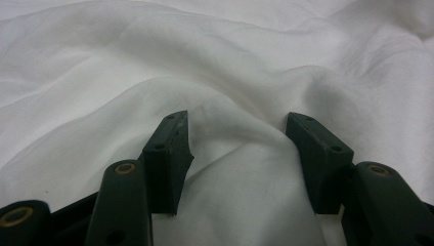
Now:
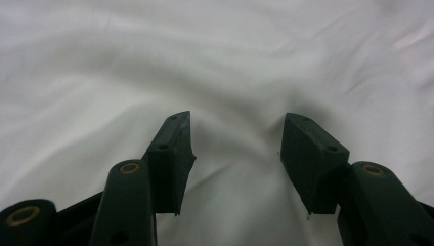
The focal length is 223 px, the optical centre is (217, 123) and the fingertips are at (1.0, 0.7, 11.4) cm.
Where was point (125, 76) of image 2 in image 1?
[133, 50]
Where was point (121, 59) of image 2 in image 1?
[128, 33]
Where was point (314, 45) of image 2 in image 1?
[332, 25]
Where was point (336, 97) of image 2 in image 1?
[351, 82]
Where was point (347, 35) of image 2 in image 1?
[366, 15]
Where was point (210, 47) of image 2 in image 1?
[223, 24]
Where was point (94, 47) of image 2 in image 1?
[102, 20]
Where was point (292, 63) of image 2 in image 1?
[309, 41]
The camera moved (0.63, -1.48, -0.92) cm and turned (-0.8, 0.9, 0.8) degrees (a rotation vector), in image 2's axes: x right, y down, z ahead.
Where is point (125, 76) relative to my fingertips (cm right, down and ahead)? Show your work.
In image 1: (133, 50)
Lens distortion: small
With the camera's turn undone = (133, 50) rotated by (0.8, -0.9, -0.8) degrees = (128, 47)
Disparity in y = 47 - 76 = -29 px
Pixels from centre = 47 - 123 = -76 px
Depth = (focal length * move down - pixels from centre * move ahead) / disparity = (223 * (-1.48) - (-76) * (-0.92)) / (-29) = (-330.04 - 69.92) / (-29) = -399.96 / (-29) = 13.8 cm
Right of the camera = (x - centre x) * depth / focal length = (125 - 217) * 13.8 / 223 = -5.7 cm
Down from the camera = (y - centre y) * depth / focal length = (76 - 123) * 13.8 / 223 = -2.9 cm
From the fingertips = (right, down, depth) - fingertips = (-5.7, -2.9, 13.8) - (1.0, 0.7, 11.4) = (-6.7, -3.6, 2.4) cm
Would the fingertips close on that exact spot? no
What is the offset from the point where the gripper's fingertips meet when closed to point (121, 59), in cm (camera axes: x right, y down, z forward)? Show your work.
In image 1: (128, 33)
Lens distortion: small
With the camera's turn undone = (128, 33) rotated by (0.8, -0.9, -0.8) degrees = (122, 30)
Disparity in y = 30 - 59 = -29 px
Pixels from centre = 30 - 123 = -93 px
Depth = (focal length * move down - pixels from centre * move ahead) / disparity = (223 * (-1.48) - (-93) * (-0.92)) / (-29) = (-330.04 - 85.56) / (-29) = -415.6 / (-29) = 14.3 cm
Right of the camera = (x - centre x) * depth / focal length = (121 - 217) * 14.3 / 223 = -6.2 cm
Down from the camera = (y - centre y) * depth / focal length = (59 - 123) * 14.3 / 223 = -4.1 cm
From the fingertips = (right, down, depth) - fingertips = (-6.2, -4.1, 14.3) - (1.0, 0.7, 11.4) = (-7.2, -4.8, 2.9) cm
Would the fingertips close on that exact spot? no
